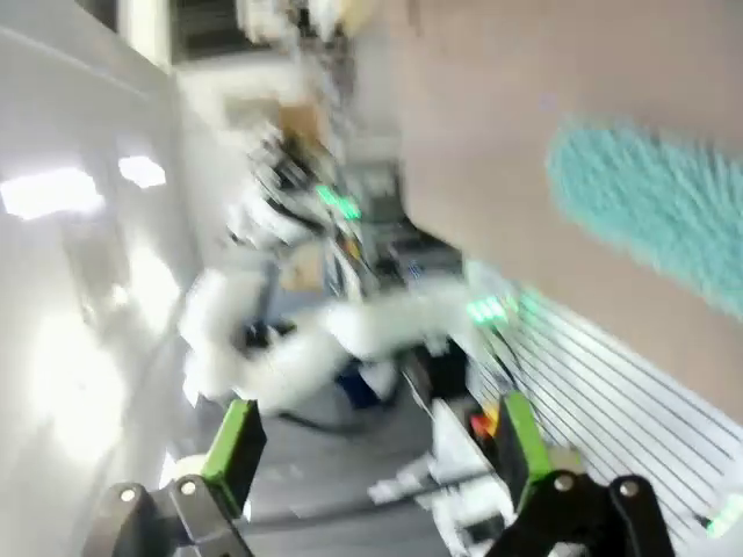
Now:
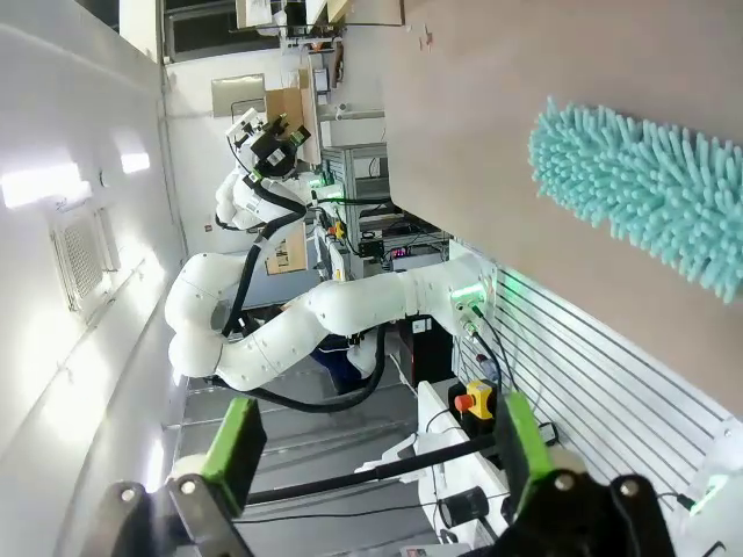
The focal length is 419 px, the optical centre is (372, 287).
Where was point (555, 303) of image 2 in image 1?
[573, 325]
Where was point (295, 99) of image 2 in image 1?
[308, 113]
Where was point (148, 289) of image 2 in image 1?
[162, 305]
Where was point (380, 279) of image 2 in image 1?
[397, 299]
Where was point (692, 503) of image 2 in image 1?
[709, 521]
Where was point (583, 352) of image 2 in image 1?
[603, 374]
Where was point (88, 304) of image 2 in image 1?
[103, 318]
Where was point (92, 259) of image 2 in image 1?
[106, 273]
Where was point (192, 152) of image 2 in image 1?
[207, 168]
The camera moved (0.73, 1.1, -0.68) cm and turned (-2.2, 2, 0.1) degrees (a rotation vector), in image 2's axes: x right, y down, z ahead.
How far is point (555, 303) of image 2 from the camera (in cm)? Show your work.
In image 1: (573, 325)
Lens distortion: too large to triangulate
Depth ≈ 71.8 cm
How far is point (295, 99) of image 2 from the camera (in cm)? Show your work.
In image 1: (308, 113)
Lens distortion: too large to triangulate
Depth ≈ 248.6 cm
